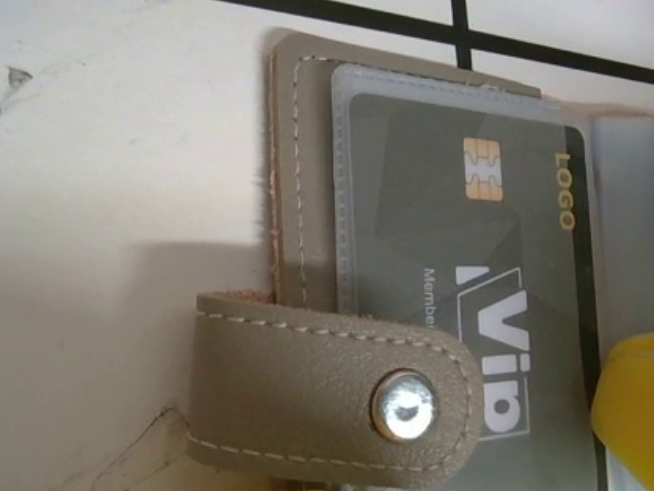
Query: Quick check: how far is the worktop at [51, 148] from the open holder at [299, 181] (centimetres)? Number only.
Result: 3.6
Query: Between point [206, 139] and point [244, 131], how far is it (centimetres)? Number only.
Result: 0.6
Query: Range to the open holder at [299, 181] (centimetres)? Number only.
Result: 9.8
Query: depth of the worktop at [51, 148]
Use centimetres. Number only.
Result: 8.5
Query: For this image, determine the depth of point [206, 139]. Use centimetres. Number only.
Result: 9.6
